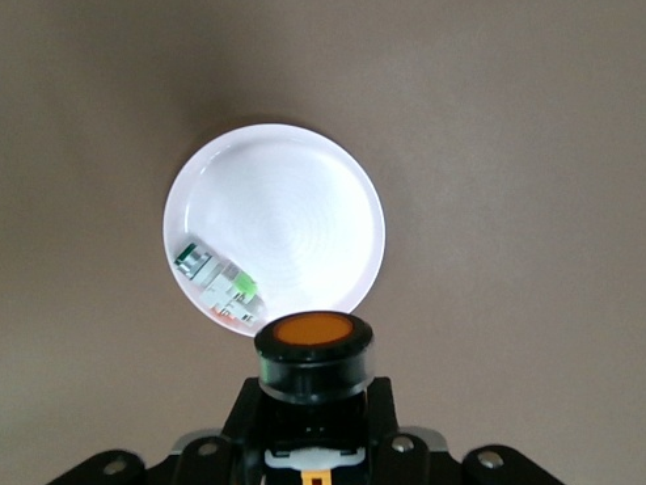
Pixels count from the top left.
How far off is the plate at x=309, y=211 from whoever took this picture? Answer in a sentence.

The range from the camera to the plate at x=309, y=211 is 43.3 cm.

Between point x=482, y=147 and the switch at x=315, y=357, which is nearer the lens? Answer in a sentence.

Of the switch at x=315, y=357 and point x=482, y=147, the lower depth value goes to the switch at x=315, y=357.

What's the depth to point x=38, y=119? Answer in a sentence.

The range from the camera to point x=38, y=119 is 42.6 cm.

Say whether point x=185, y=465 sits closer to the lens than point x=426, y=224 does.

yes

